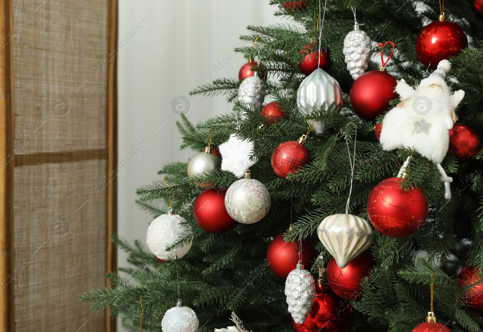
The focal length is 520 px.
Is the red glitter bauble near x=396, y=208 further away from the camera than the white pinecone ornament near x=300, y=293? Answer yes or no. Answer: no
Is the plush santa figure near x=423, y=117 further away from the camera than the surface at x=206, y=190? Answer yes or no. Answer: no
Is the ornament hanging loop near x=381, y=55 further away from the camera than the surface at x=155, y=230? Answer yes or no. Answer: no
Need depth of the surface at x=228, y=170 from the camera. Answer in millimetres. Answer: Seen from the camera, the surface at x=228, y=170 lies at a depth of 849 mm.
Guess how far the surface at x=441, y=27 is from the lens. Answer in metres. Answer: Along the camera's viewing axis, the surface at x=441, y=27 is 0.741 m out.
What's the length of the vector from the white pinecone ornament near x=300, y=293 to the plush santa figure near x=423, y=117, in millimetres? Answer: Measured in 3D, the distance from the white pinecone ornament near x=300, y=293 to the plush santa figure near x=423, y=117 is 289 mm.
